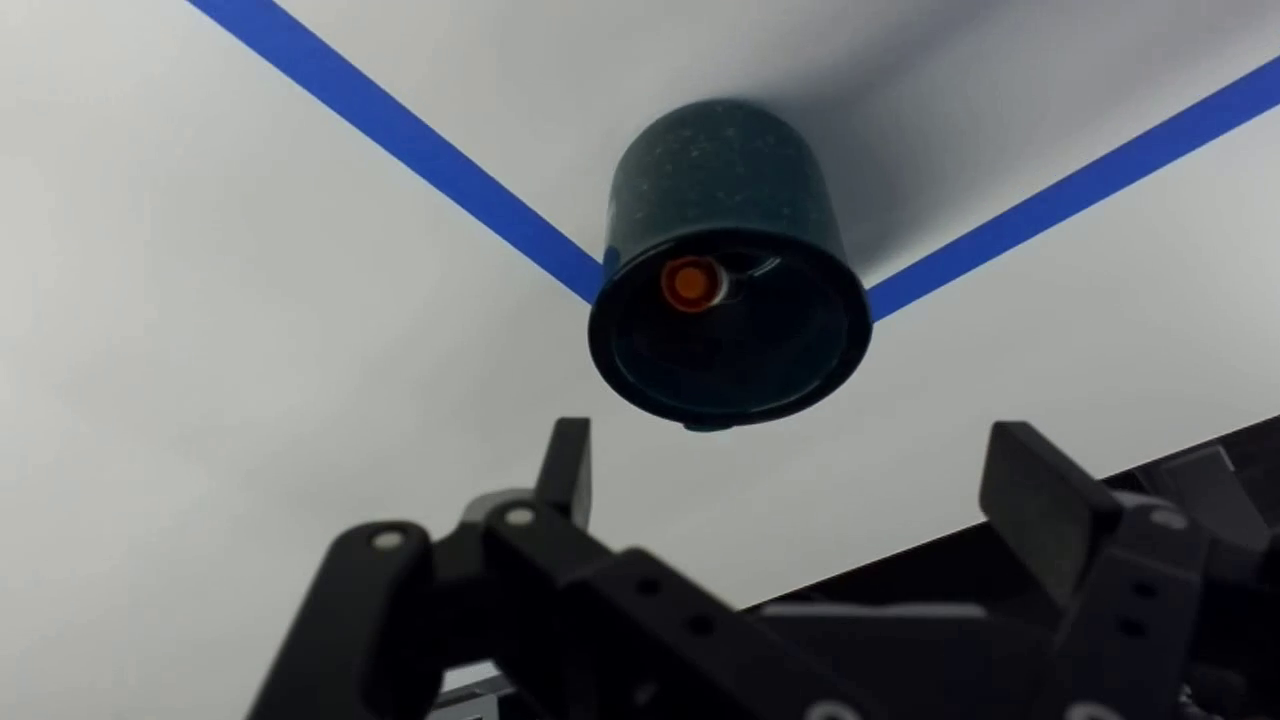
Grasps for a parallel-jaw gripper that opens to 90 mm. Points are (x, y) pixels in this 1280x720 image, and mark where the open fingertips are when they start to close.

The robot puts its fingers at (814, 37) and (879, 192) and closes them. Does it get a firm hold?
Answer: No

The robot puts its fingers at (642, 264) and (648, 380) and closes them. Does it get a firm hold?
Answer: No

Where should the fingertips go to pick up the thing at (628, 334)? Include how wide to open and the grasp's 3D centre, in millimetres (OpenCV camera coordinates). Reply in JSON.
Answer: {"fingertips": [[568, 303], [698, 290]], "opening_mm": 54, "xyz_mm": [-4, -27, 300]}

